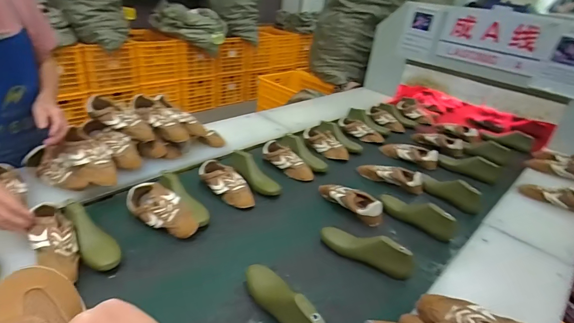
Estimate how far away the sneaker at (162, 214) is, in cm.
97.0
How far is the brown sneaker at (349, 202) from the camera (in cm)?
112.2
